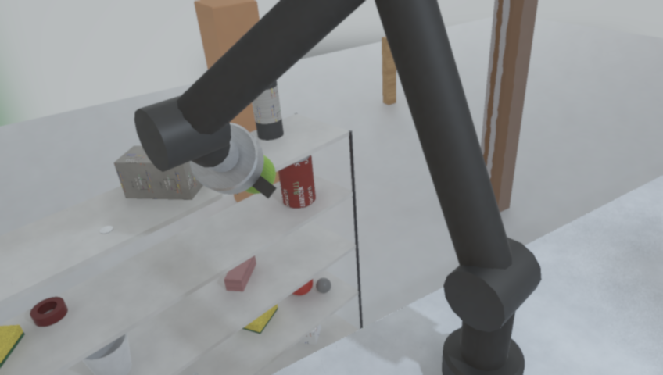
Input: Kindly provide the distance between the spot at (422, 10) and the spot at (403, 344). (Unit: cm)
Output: I'd say 36 cm.
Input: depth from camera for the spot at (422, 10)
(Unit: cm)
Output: About 36 cm.
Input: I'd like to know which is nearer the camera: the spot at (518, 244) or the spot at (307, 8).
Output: It's the spot at (307, 8).
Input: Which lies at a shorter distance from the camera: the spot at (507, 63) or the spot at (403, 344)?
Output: That's the spot at (403, 344).
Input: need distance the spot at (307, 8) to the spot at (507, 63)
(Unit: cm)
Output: roughly 159 cm
